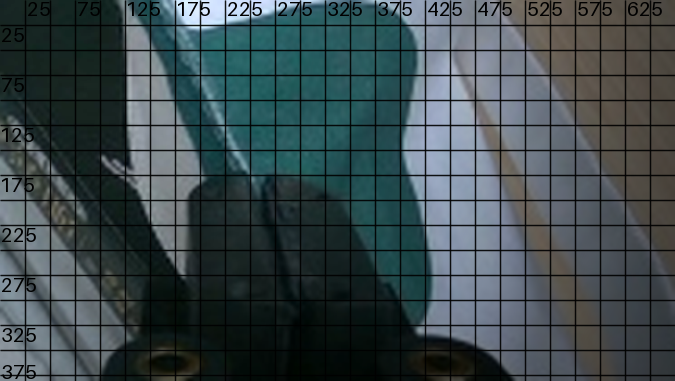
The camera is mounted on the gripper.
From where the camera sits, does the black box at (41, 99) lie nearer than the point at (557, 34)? yes
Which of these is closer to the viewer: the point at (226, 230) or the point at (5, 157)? point at (226, 230)
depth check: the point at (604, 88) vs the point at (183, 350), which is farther point at (604, 88)
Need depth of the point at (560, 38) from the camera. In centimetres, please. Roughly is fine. 43
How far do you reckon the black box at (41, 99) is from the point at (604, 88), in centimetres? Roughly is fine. 30
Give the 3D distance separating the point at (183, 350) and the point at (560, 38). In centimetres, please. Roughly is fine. 39
